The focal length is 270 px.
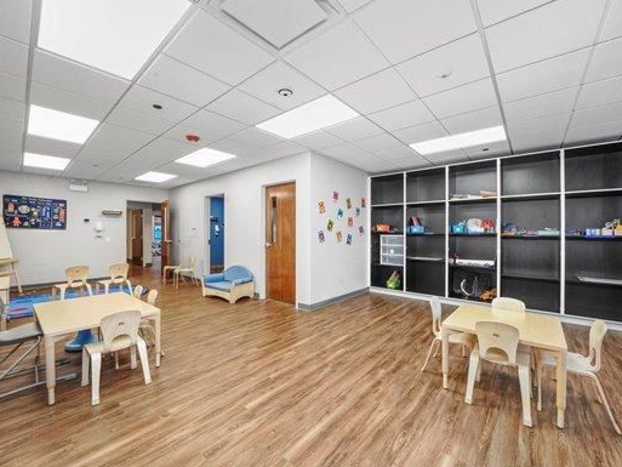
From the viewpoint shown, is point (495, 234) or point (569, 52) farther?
point (495, 234)

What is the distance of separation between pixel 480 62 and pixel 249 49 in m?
1.91

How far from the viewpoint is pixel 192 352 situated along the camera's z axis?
3273mm

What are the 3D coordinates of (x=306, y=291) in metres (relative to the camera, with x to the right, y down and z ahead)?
(-0.06, 1.05, 4.89)

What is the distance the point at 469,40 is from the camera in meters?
1.98

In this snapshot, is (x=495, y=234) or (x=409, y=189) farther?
(x=409, y=189)

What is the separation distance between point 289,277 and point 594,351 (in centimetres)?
419

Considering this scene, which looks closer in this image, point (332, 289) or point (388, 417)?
point (388, 417)

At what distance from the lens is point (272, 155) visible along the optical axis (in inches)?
202

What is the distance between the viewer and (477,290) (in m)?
5.01

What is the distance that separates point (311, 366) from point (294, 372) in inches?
8.1

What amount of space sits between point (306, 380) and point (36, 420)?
204 cm

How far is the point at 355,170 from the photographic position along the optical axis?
19.4 ft

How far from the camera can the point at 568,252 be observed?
416cm

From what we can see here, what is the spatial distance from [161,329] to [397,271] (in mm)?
4580

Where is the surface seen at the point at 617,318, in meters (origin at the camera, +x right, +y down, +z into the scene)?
(4.58, 1.27, 3.73)

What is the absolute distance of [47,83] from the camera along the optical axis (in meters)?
2.81

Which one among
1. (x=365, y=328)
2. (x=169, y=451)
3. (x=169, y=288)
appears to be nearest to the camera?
(x=169, y=451)

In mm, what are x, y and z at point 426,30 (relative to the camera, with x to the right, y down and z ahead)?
(837, -1453, 1924)

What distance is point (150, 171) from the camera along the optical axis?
6.64m

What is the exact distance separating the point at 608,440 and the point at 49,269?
10.2 m

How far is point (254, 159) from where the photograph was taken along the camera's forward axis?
5377mm

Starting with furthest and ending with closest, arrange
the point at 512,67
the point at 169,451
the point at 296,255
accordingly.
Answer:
the point at 296,255, the point at 512,67, the point at 169,451
